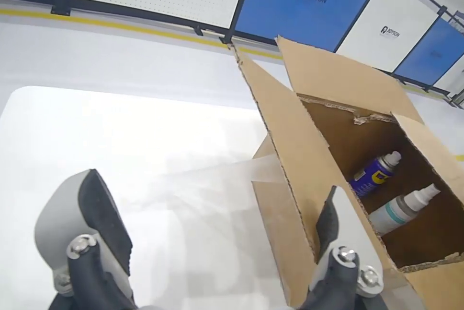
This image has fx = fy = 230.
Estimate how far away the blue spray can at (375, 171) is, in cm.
40.2
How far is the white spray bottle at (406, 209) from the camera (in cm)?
34.1
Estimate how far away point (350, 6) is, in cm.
240.8
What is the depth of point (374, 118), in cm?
36.3
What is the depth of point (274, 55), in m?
2.551
